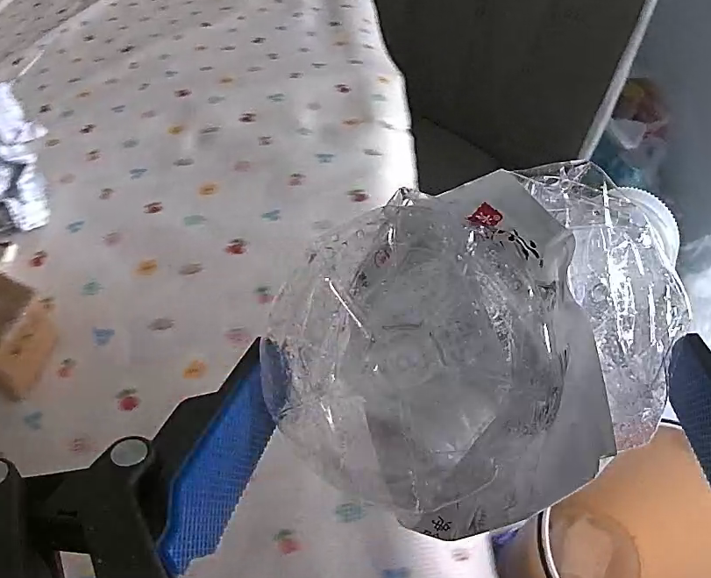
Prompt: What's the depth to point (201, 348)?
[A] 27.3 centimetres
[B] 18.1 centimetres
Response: [B] 18.1 centimetres

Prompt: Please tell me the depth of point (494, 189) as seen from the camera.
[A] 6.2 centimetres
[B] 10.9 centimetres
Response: [B] 10.9 centimetres

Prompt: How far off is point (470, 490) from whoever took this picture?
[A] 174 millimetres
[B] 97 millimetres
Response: [B] 97 millimetres

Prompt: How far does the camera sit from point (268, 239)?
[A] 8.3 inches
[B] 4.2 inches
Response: [A] 8.3 inches

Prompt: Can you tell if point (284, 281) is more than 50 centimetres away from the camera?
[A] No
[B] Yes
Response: [A] No

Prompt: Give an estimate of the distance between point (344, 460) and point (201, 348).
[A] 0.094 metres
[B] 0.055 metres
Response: [A] 0.094 metres

